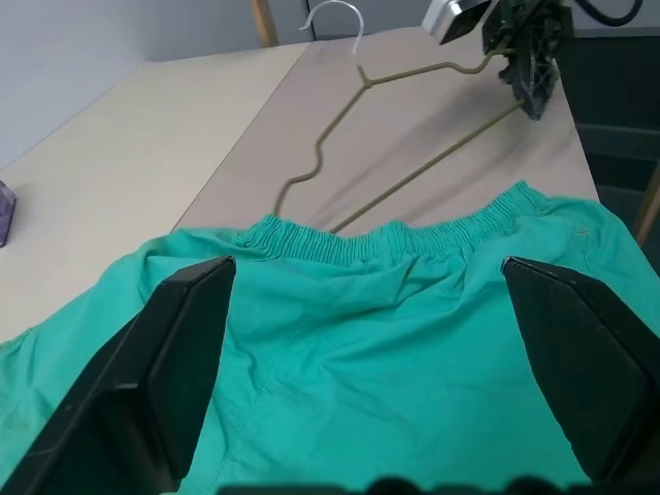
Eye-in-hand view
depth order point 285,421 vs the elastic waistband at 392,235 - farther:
the elastic waistband at 392,235
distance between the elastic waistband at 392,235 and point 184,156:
33 cm
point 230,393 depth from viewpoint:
24 cm
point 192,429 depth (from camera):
7 cm
